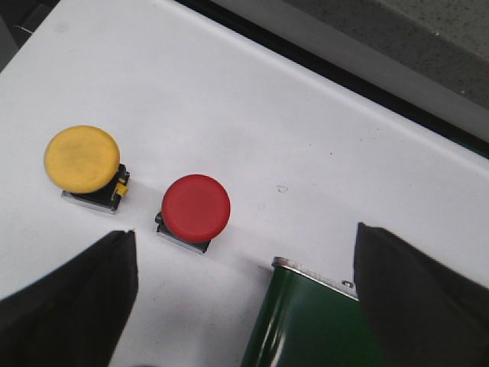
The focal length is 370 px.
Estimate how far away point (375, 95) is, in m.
0.350
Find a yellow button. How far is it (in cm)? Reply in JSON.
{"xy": [82, 157], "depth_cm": 20.3}
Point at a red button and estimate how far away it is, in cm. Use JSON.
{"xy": [195, 206], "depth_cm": 20.8}
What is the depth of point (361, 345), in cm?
20.8
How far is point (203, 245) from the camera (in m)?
0.240
